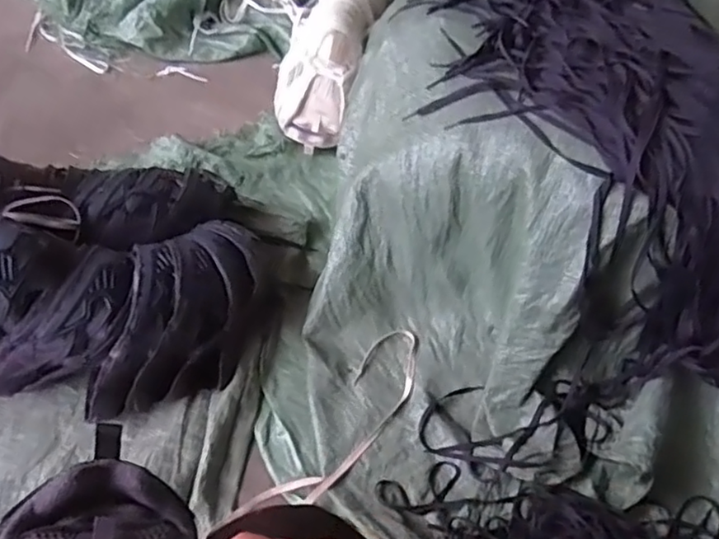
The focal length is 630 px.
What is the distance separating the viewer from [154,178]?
0.875 meters

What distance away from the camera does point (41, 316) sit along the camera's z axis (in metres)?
0.702

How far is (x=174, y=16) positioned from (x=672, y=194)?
0.976 meters

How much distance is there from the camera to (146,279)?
2.463 feet

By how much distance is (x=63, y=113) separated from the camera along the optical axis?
117.0cm

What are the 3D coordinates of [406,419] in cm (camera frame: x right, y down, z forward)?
(6.5, 20.8, 85.5)

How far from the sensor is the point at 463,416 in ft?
2.847

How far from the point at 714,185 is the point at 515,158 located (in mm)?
212

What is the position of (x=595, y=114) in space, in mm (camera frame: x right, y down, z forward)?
(267, -173, 720)

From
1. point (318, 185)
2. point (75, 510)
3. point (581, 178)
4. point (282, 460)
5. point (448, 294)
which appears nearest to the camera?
point (75, 510)

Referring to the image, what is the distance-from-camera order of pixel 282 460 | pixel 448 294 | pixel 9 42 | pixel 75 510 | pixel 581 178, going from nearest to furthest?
1. pixel 75 510
2. pixel 581 178
3. pixel 282 460
4. pixel 448 294
5. pixel 9 42

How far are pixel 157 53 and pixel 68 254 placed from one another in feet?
2.155

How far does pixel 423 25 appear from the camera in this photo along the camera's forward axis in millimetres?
865

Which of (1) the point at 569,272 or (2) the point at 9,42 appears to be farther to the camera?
(2) the point at 9,42

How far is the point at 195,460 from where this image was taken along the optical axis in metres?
0.774

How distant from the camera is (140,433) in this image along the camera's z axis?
0.821 meters

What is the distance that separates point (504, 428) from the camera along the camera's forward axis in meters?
0.845

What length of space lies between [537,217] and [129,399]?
21.43 inches

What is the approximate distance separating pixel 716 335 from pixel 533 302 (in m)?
0.215

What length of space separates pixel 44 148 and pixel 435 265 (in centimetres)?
72.6

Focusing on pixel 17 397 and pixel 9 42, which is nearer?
pixel 17 397

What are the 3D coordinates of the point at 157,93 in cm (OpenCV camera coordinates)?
(-38.6, -33.3, 121.6)
